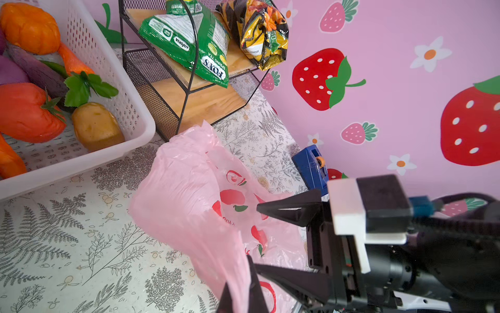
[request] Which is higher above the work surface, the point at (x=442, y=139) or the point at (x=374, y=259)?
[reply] the point at (x=442, y=139)
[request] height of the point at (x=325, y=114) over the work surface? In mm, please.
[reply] about 113 millimetres
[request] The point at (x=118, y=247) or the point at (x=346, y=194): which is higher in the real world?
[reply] the point at (x=346, y=194)
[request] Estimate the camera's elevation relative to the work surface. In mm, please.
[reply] about 363 millimetres
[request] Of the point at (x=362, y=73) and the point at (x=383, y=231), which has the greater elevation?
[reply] the point at (x=383, y=231)
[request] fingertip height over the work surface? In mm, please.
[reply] about 269 millimetres
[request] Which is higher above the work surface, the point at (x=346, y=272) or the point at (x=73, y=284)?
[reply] the point at (x=346, y=272)
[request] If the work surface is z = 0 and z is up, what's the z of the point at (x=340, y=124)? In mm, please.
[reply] about 134 millimetres
